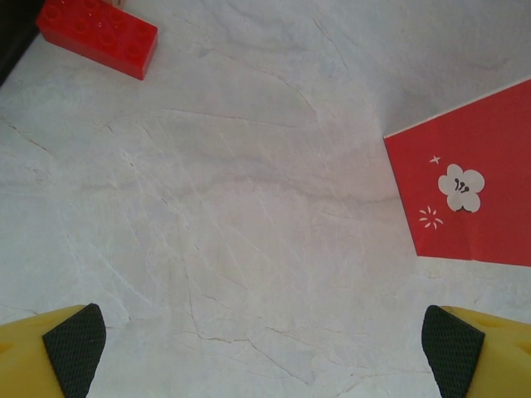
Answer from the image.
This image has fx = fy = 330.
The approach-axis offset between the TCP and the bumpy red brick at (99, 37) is 15.7 centimeters.
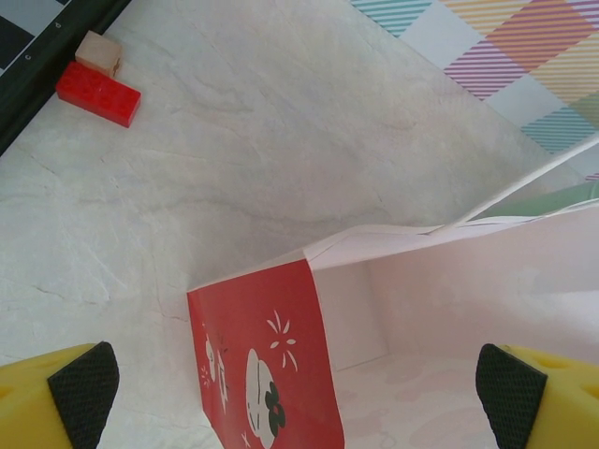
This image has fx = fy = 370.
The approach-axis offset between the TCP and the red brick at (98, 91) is 28.4 centimeters.
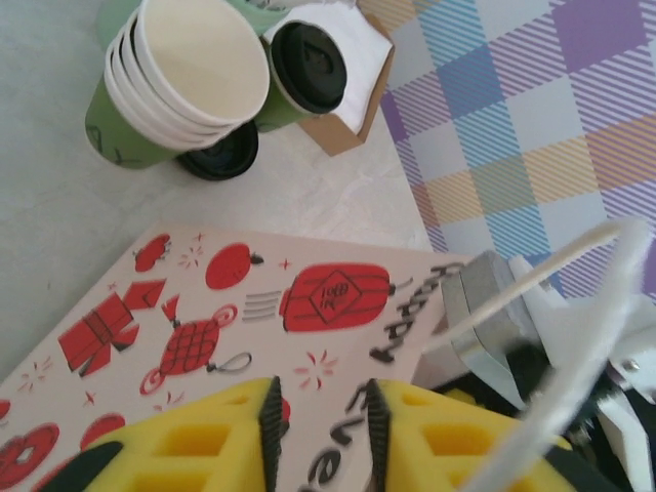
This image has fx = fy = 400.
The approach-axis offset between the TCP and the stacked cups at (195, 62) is 24.0 centimeters.
